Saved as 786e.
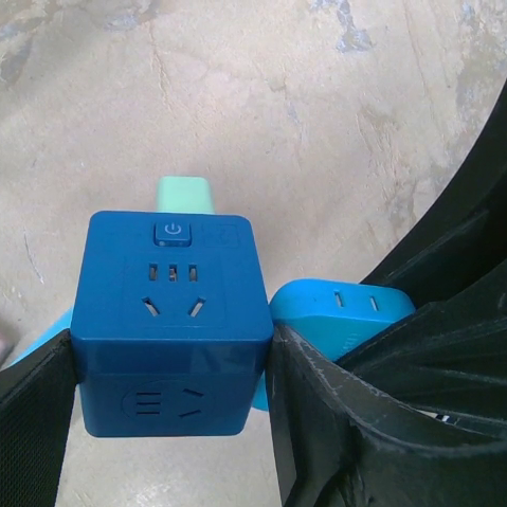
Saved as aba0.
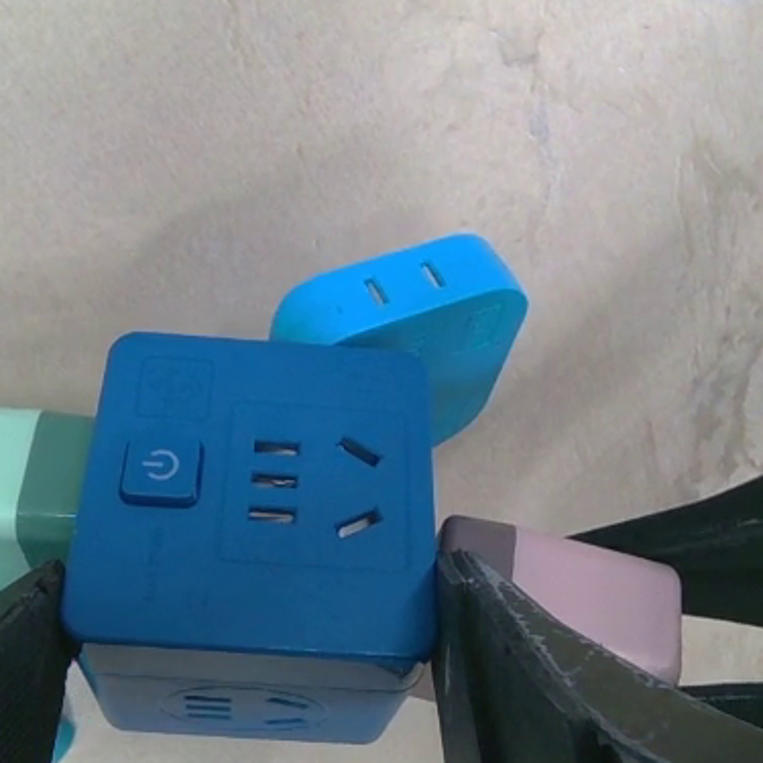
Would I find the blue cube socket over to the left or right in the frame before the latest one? left
